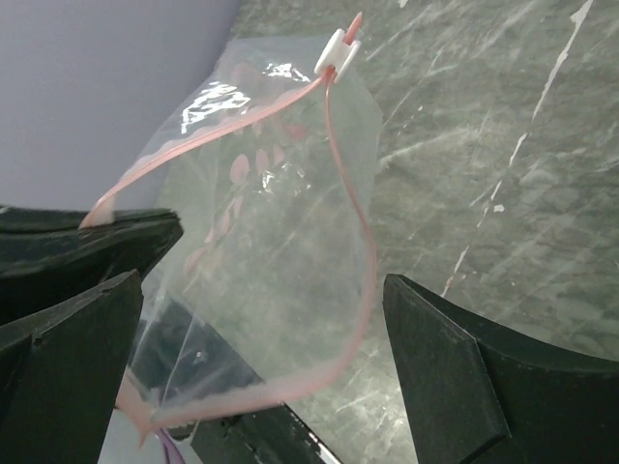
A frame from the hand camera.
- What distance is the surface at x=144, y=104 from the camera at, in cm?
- 64 cm
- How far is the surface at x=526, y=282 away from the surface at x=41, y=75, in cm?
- 62 cm
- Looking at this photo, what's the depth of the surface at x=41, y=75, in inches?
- 21 in
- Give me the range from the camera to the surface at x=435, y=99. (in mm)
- 403 mm
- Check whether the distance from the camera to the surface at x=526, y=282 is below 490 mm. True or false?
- true
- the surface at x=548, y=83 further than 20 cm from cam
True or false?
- true
